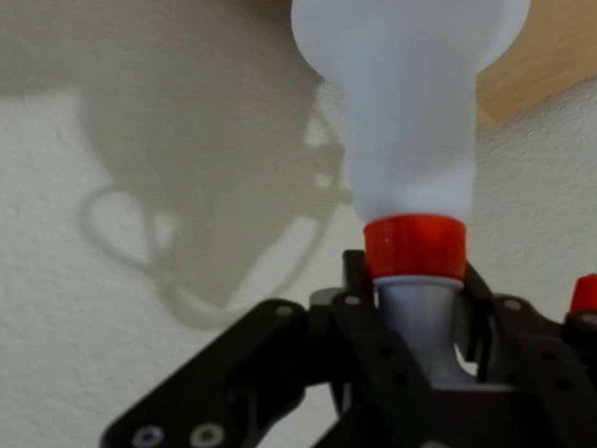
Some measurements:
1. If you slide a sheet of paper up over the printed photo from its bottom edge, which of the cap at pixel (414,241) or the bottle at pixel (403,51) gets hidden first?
the cap
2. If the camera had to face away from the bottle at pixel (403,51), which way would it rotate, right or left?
left
